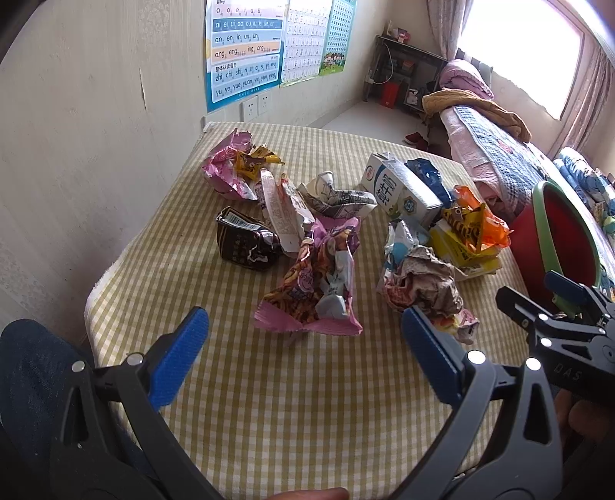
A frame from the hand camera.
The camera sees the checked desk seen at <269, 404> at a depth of 15.0 centimetres.
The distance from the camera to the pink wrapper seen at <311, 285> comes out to 16.8 centimetres.
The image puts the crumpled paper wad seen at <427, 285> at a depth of 16.2 centimetres.
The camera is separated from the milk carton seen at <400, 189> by 26.9 centimetres.
